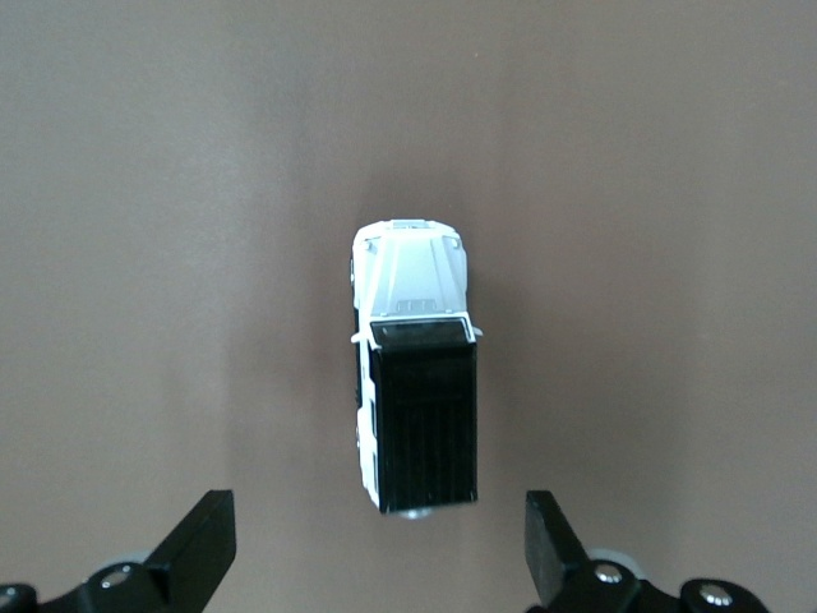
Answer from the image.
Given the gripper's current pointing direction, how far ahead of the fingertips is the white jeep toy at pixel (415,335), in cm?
Approx. 4.6 cm.
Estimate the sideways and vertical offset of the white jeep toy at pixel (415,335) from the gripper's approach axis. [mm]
Move the gripper 11 mm to the right and 49 mm up.
